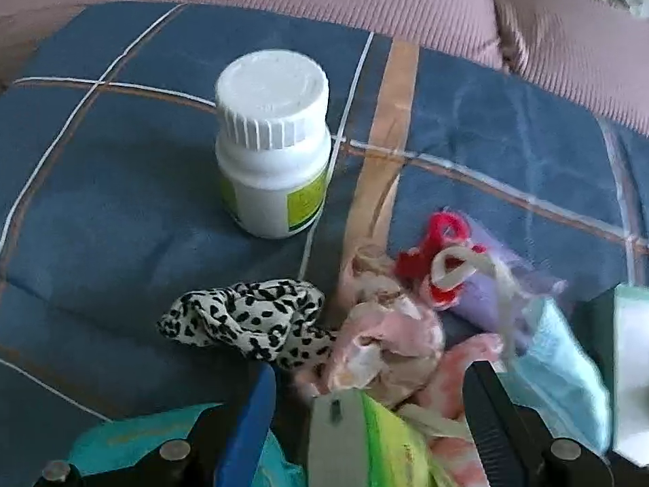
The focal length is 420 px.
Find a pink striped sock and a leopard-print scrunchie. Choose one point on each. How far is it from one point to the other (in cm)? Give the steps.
Pink striped sock: pixel (449, 378), depth ≈ 19.3 cm
Leopard-print scrunchie: pixel (252, 316), depth ≈ 16.6 cm
Gap in the image plane ≈ 9.3 cm
Depth gap = 19.3 - 16.6 = 2.7 cm
Straight-line distance = sqrt(gap in the image plane^2 + depth gap^2) = sqrt(9.3^2 + 2.7^2) = 9.7 cm
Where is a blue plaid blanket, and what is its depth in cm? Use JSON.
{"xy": [96, 217], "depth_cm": 21.6}
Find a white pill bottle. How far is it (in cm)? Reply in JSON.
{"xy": [272, 142], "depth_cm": 16.7}
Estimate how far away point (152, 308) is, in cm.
20.5
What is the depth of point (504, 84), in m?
0.34
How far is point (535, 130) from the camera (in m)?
0.31
